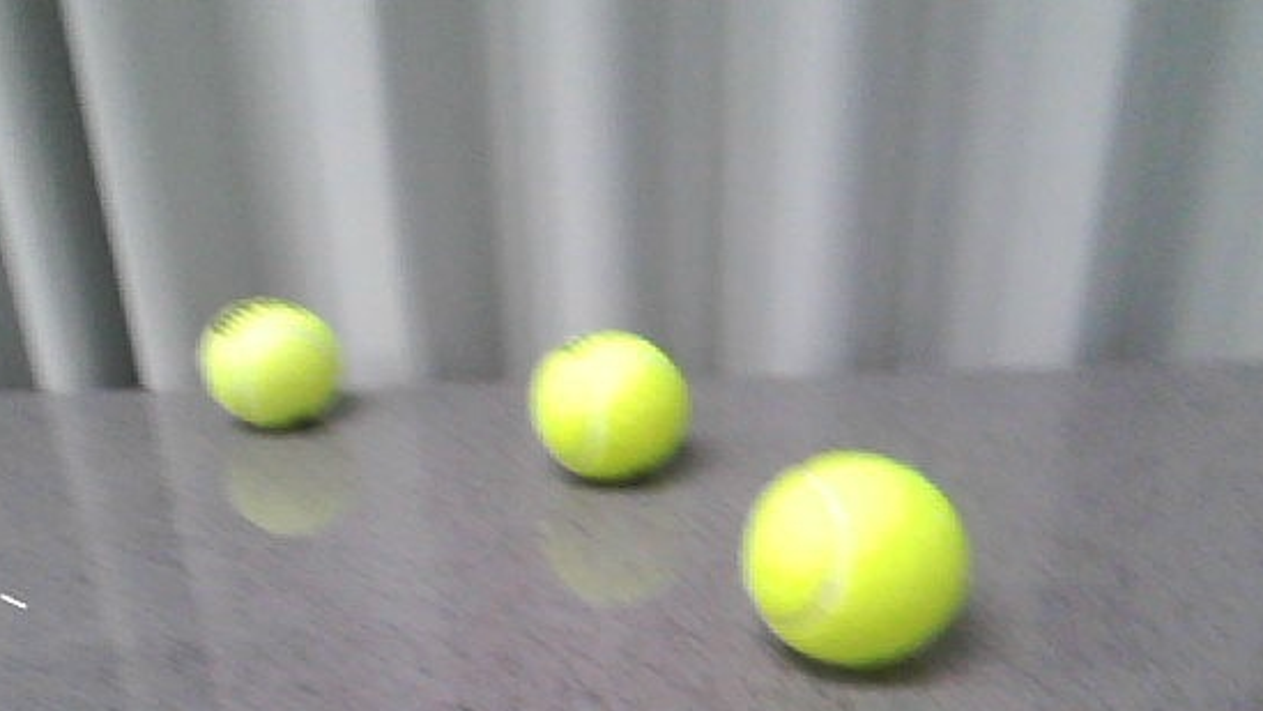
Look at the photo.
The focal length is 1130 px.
Q1. What's the minimum gripper opening that fits around the Wilson tennis ball at [270, 355]? Use millimeters. Reply in plain English.
A1. 68mm or so.

Q2. depth from camera for the Wilson tennis ball at [270, 355]
Use millimeters. Reply in plain English.
A2. The camera is 569mm from the Wilson tennis ball at [270, 355].

